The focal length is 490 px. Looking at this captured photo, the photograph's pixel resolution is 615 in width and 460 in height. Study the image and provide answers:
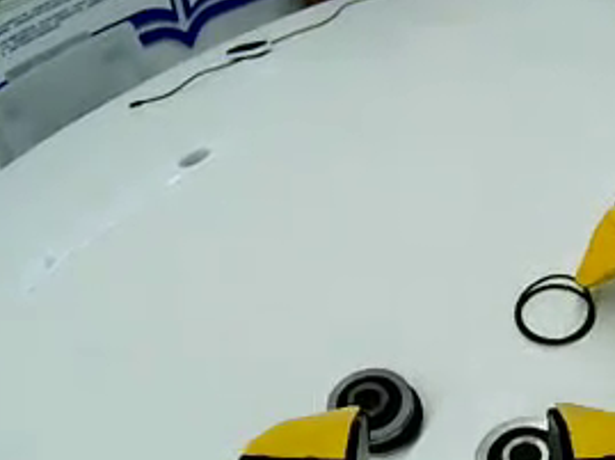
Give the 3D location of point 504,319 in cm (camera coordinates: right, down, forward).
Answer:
(10.7, 5.1, 25.0)

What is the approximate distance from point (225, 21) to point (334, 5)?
133.0cm

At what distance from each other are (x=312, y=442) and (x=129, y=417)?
230 mm

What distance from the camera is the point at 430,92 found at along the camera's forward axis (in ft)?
1.76

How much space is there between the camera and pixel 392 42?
0.76 metres

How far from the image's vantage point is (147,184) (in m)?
0.56

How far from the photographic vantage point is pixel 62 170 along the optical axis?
72.1 centimetres

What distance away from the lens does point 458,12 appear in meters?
0.84

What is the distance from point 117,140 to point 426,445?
2.286ft

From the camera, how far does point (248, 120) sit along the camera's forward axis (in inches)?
24.72

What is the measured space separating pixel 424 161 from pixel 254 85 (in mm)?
424

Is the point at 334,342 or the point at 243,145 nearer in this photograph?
the point at 334,342

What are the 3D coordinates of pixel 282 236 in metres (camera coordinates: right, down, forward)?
(-0.020, 0.006, 0.385)

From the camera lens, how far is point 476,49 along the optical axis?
2.048 ft

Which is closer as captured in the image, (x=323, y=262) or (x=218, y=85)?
(x=323, y=262)

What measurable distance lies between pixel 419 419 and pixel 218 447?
0.11 metres

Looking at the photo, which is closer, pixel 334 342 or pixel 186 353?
pixel 334 342

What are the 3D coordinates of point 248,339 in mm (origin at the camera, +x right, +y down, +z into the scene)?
(-40, 69, 304)

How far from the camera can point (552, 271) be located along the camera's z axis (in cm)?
26.5

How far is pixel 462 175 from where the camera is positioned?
377mm

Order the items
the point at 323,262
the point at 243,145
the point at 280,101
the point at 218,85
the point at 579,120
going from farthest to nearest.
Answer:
the point at 218,85
the point at 280,101
the point at 243,145
the point at 579,120
the point at 323,262

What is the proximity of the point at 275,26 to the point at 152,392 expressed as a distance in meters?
1.05

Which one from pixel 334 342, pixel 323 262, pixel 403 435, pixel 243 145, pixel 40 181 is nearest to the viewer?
pixel 403 435
